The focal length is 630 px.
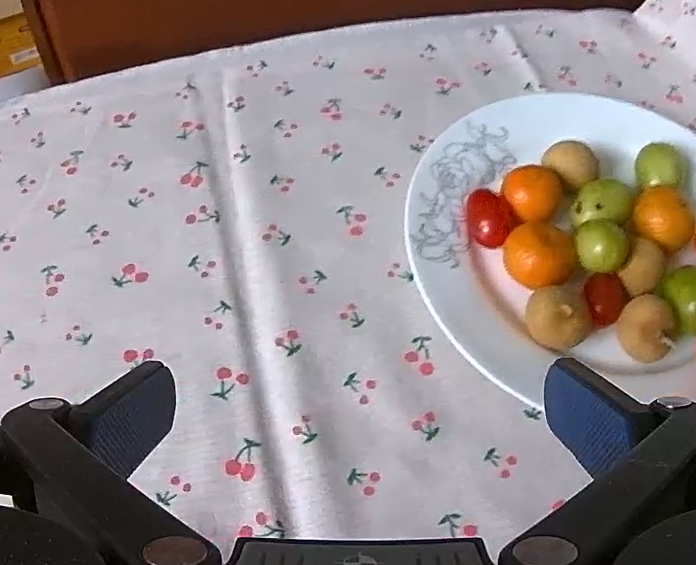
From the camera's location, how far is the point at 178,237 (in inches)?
12.01

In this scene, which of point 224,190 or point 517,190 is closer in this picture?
point 517,190

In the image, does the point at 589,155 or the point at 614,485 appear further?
the point at 589,155

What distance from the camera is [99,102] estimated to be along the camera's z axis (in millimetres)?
356

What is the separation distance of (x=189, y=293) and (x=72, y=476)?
0.703ft

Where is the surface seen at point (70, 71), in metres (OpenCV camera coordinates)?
(-0.183, -0.134, 0.369)

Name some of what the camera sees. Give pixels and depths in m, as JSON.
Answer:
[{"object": "cherry-print cloth", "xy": [107, 241], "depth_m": 0.304}]

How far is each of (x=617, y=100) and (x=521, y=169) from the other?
0.128m

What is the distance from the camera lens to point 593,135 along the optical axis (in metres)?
0.334

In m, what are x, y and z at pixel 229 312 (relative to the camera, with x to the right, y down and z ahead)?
(-0.054, 0.014, 0.283)

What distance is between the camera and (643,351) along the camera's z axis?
24.8 centimetres

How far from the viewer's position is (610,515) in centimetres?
6.9

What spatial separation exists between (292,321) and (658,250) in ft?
0.557

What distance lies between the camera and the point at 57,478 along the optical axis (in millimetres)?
76

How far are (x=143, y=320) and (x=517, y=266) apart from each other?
0.170 meters

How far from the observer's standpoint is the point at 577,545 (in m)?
0.064

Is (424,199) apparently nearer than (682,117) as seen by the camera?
Yes

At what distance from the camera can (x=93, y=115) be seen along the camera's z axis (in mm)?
352
